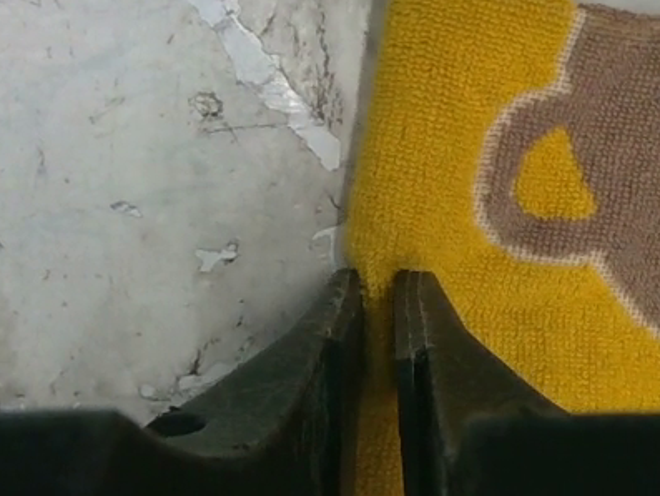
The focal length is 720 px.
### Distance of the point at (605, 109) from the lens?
Approximately 0.150 metres

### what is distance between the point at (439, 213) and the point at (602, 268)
Approximately 0.040 metres

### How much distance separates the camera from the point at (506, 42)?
Approximately 0.146 metres

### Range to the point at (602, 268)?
Approximately 0.155 metres

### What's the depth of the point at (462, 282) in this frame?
Approximately 0.152 metres

